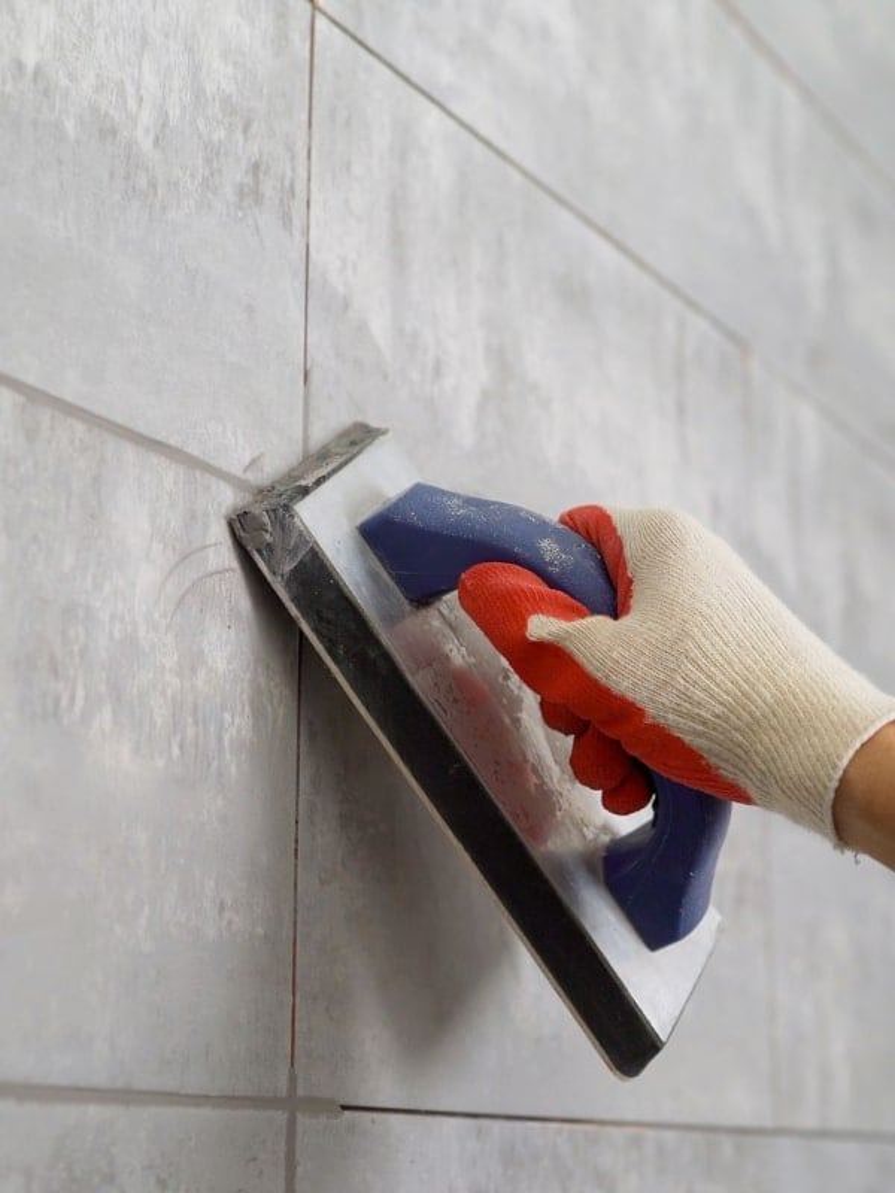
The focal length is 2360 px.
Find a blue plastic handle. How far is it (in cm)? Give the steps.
Position in the image: (578, 570)
Edge pixels: (430, 485), (703, 914)
Span in pixels = √((703 - 430)² + (914 - 485)²) = 508 px
True span ≈ 16.0 cm
Distance from the camera = focal length · true span / span in pixels = 2360 · 16.0 / 508 = 74.3 cm
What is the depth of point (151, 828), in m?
0.692
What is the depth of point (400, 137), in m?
0.841
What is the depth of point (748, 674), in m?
0.666
